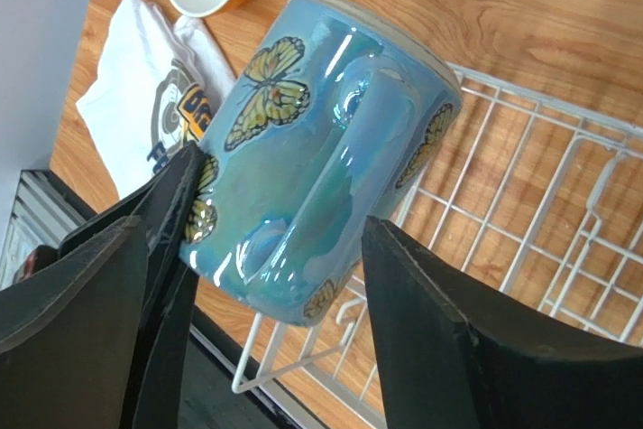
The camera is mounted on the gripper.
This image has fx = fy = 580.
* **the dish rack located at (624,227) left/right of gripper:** Right.
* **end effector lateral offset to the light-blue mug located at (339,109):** 28 mm to the right.
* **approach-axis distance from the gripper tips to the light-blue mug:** 50 mm.
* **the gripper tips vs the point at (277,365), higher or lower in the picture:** Higher.
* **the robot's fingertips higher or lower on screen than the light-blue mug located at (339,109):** Lower.
